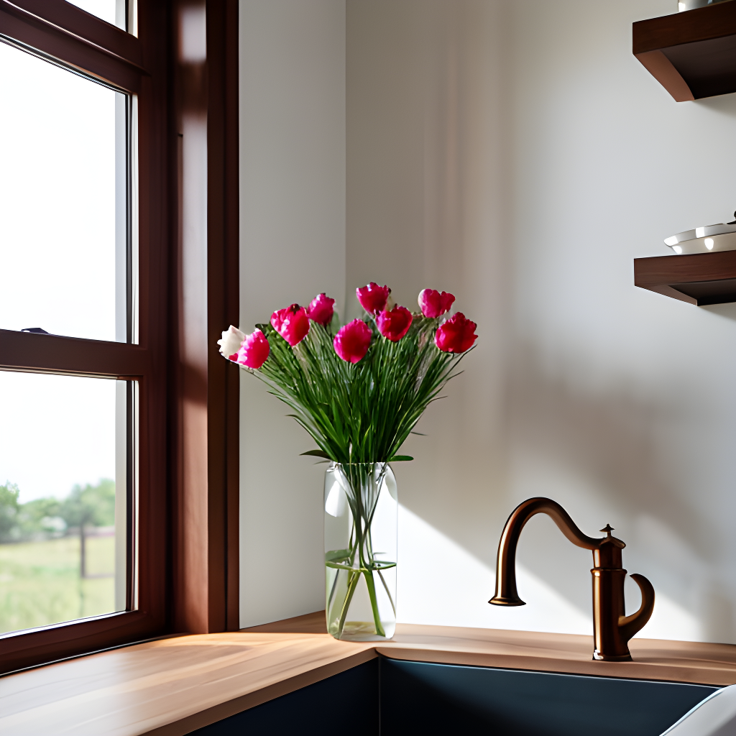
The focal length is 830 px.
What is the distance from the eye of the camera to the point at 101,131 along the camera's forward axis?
1293 millimetres

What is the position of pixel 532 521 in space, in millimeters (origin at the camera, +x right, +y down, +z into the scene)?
(277, 258, 1396)

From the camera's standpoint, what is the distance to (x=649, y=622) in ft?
4.31

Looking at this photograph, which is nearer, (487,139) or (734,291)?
(734,291)

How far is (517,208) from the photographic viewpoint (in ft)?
4.78

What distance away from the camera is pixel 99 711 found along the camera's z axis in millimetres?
901

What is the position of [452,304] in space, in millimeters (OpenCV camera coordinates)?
(146, -110, 1436)

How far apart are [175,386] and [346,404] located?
306 millimetres

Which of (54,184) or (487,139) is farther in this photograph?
(487,139)

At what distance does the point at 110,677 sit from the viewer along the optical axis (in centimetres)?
105

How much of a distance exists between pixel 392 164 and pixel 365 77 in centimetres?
19

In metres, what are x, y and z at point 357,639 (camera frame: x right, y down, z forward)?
(-0.02, 0.42, 1.28)

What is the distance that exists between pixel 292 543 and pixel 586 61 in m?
0.99

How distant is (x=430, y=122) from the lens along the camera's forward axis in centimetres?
154

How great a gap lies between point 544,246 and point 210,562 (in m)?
0.77

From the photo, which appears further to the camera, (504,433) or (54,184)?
(504,433)

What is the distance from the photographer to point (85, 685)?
39.9 inches

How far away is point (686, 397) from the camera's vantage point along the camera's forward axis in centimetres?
131

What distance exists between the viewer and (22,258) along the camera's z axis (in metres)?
1.15

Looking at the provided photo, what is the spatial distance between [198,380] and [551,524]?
630 millimetres

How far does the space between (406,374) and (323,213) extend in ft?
1.50
